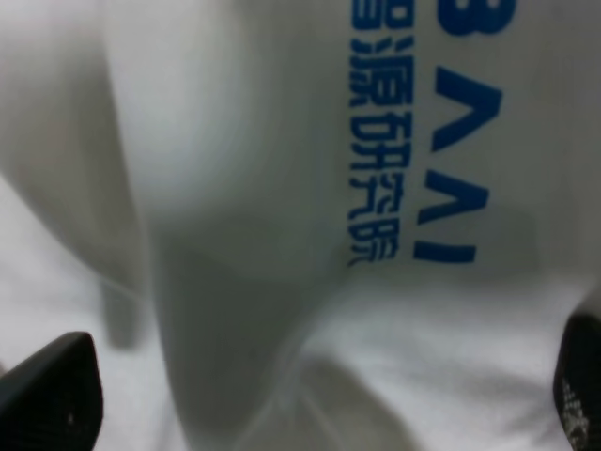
> Which one is more in the foreground, the spot at pixel (x=462, y=364) or the spot at pixel (x=581, y=158)?
spot at pixel (x=581, y=158)
> What depth would a depth sensor at the camera report for the spot at pixel (x=179, y=110) in centimetres? Just the number.
10.7
> Can you tell how far the spot at pixel (x=26, y=256) is from the camera in centimetres? Just the number.
12.9
> How far apart are the spot at pixel (x=26, y=256) and the spot at pixel (x=444, y=339) in real space, point to point in centimetres? Just the number.
9.4
> the depth at the spot at pixel (x=167, y=148) in centimetres? Just the number.
11.0
> In this picture, how far from the camera is the spot at pixel (x=444, y=339) in centimetres? Just the number.
12.1
> Give me the range from the camera to the spot at pixel (x=267, y=120). Use centimetres. Just the number.
10.5
